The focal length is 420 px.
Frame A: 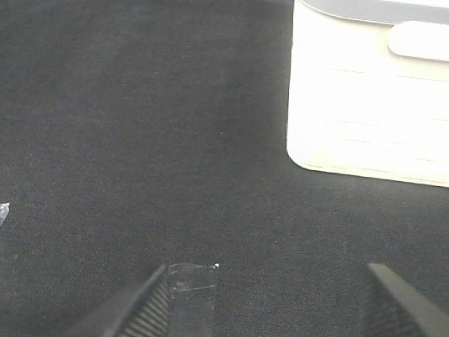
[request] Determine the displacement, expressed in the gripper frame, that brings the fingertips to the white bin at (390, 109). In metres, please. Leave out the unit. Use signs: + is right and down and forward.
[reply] (0.120, -0.002, 0.277)
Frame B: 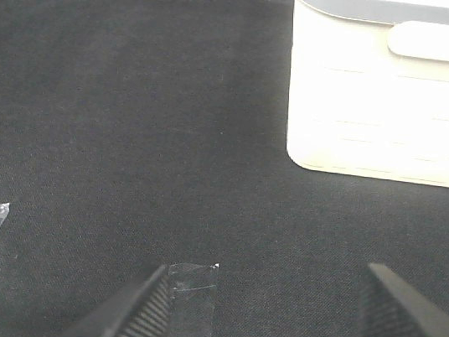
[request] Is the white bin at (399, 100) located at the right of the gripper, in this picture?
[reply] yes
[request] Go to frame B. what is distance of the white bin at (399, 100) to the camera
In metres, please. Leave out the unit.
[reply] 0.372
